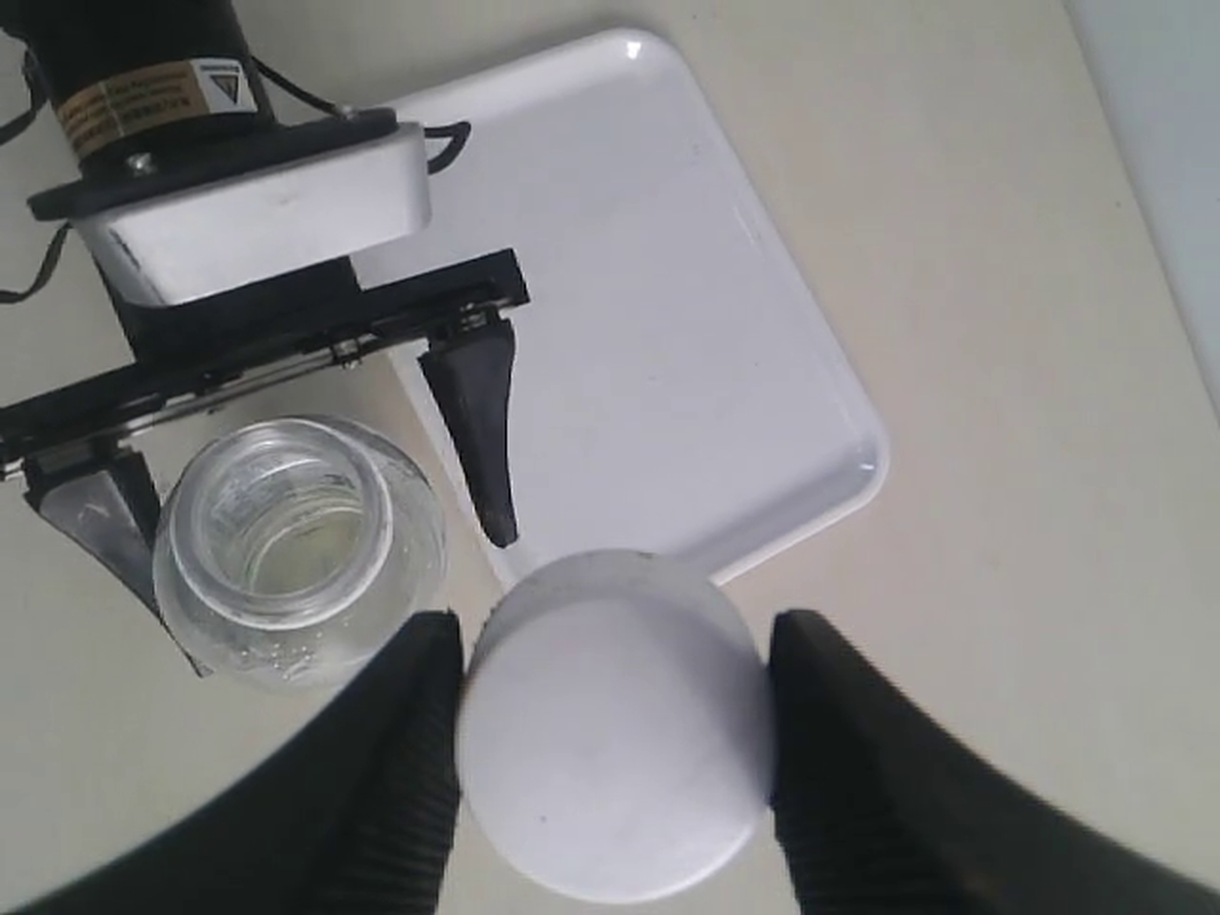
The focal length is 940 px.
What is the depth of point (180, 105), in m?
0.218
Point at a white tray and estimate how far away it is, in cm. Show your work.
Pixel: (692, 420)
Opposite edges: (490, 70), (726, 579)
Span in the image = sqrt((726 - 490)**2 + (579 - 70)**2) = 561 px
Actual span ~ 26.2 cm
Distance = focal length * actual span / span in the image = 940 * 26.2 / 561 = 43.9 cm
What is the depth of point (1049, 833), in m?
0.070
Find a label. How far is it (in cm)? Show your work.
Pixel: (134, 103)
Opposite edges: (146, 67), (161, 124)
Span in the image = sqrt((161 - 146)**2 + (124 - 67)**2) = 59 px
Actual span ~ 1.3 cm
Distance = focal length * actual span / span in the image = 940 * 1.3 / 59 = 20.7 cm
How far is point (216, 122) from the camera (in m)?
0.221
